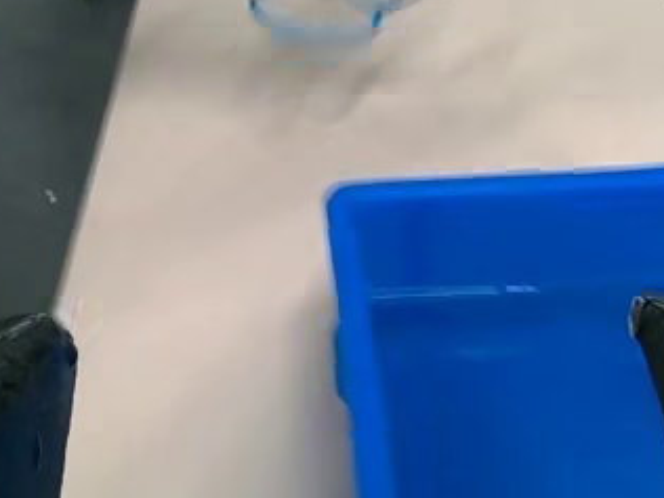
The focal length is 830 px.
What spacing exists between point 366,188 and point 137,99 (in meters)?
0.238

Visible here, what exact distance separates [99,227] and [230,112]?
112mm

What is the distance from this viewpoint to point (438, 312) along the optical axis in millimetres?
343

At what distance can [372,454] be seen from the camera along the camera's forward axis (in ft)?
0.746

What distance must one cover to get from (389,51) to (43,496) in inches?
18.65

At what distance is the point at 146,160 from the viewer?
458 mm

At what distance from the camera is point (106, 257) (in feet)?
1.326

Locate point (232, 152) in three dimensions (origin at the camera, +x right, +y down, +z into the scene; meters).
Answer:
(-0.056, -0.054, 0.458)

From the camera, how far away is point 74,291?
1.280 feet

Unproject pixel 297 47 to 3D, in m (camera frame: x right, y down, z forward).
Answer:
(-0.023, -0.130, 0.531)

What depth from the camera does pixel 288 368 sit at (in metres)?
0.337

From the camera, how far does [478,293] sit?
34.6 cm

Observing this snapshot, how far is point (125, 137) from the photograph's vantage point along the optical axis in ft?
1.553

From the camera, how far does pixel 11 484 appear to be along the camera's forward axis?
0.233 feet

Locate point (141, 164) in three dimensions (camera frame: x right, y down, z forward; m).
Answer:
(-0.106, -0.047, 0.455)

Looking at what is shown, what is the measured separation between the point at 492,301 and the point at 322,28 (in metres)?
0.268
